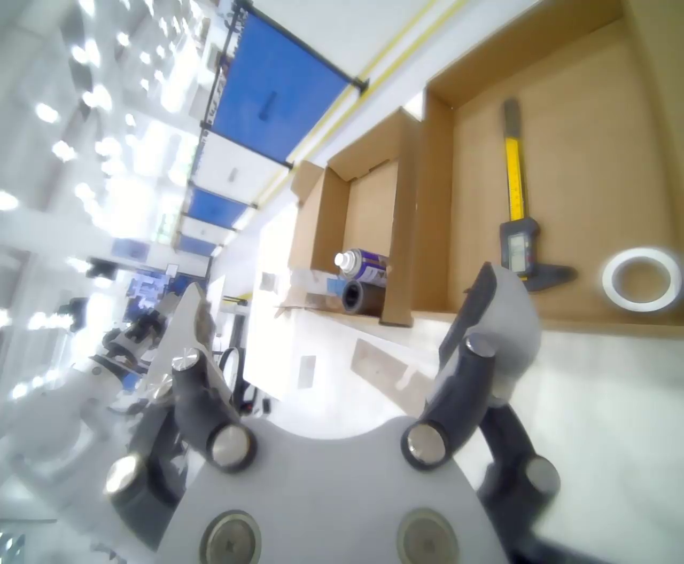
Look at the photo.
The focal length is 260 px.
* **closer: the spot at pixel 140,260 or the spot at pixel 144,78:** The spot at pixel 144,78.
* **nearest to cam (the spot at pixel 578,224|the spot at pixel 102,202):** The spot at pixel 578,224.
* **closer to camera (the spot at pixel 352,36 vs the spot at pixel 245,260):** The spot at pixel 352,36.
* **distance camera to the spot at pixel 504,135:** 0.31 m.
